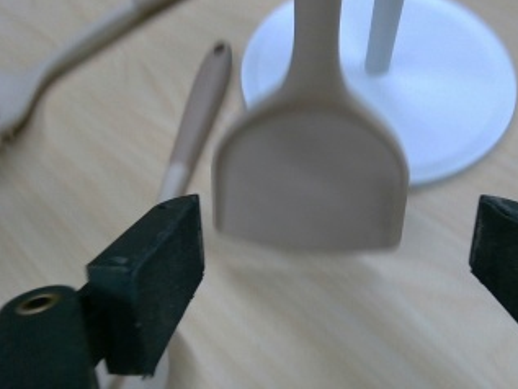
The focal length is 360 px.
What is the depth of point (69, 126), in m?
0.265
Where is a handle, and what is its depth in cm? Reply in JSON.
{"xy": [205, 100], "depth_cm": 25.7}
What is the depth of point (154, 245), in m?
0.071
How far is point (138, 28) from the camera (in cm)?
31.3
